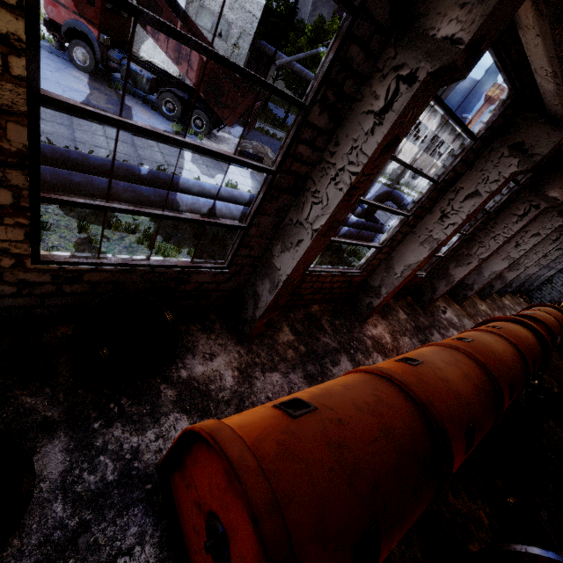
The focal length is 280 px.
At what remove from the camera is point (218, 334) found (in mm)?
6008

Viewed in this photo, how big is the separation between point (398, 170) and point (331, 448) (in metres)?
46.3

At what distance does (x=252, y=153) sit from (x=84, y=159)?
9895mm

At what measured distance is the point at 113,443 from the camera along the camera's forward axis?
397cm

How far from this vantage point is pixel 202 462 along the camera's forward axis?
301cm

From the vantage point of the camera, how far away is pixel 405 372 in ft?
15.7

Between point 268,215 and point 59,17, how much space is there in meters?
16.4

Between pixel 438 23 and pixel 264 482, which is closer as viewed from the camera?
pixel 264 482

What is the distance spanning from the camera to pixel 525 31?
3709mm

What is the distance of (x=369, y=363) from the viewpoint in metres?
8.02

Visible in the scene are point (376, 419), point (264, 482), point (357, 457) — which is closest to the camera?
point (264, 482)

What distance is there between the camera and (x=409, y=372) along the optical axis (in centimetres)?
482

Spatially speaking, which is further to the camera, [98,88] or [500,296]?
[500,296]

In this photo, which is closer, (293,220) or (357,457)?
(357,457)

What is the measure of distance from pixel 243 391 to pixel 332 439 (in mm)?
2725

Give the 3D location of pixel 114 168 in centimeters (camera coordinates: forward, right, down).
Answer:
(718, -425, -288)

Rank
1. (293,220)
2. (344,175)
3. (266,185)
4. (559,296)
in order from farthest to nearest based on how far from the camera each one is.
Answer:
(559,296)
(293,220)
(266,185)
(344,175)

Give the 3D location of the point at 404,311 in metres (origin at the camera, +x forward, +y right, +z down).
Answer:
(11.20, 4.88, 1.21)

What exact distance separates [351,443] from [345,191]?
3289mm

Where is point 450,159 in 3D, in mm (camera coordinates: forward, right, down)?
(6602, 3971, -2857)

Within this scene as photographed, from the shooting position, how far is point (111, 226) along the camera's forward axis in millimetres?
7219

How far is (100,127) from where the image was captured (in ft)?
35.7

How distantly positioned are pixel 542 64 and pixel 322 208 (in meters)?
3.84
